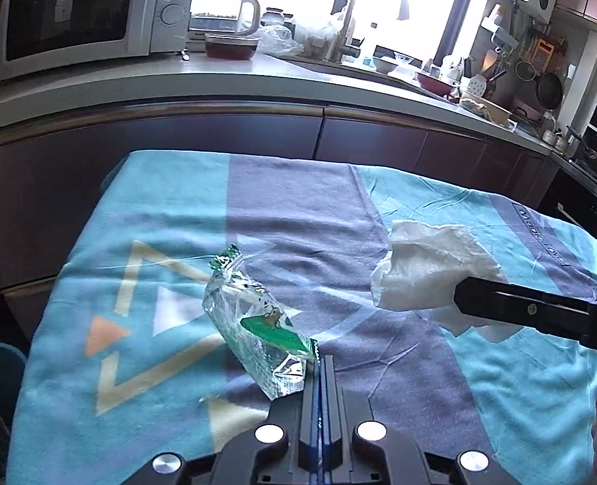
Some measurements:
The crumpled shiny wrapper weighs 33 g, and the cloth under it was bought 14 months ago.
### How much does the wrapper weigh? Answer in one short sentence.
The wrapper weighs 33 g.

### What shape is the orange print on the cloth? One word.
Triangle

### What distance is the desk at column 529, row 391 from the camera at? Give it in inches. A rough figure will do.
Its depth is about 8 in.

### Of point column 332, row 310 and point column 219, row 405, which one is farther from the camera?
Point column 332, row 310 is farther.

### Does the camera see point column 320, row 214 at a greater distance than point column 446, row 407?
Yes.

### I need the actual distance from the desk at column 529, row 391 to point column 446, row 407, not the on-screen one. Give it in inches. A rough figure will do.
I'd say 4 in.

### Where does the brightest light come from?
The window at the back

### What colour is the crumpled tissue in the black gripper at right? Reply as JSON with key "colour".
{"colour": "white"}

